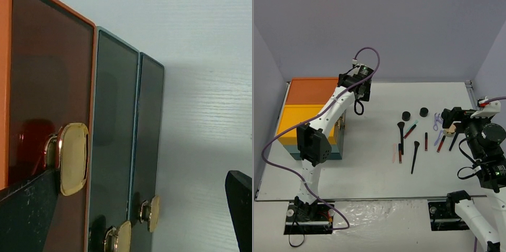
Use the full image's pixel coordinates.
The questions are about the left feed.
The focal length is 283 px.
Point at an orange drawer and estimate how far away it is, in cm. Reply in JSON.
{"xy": [45, 73], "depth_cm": 14.1}
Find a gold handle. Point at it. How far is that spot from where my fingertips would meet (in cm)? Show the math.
Where the fingertips would meet: at (142, 175), depth ≈ 14.9 cm
Gold handle: at (72, 158), depth ≈ 15.0 cm
Forward = object depth - fingertip depth = 15.0 - 14.9 = 0.1 cm
Right of the fingertips ≈ -3.8 cm
Down from the fingertips ≈ -0.8 cm
Straight-line distance = √(forward² + right² + down²) = √(0.1² + (-3.8)² + (-0.8)²) = 3.9 cm
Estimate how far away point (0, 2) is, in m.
0.118
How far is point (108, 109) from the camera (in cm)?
21.0
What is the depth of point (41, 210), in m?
0.126
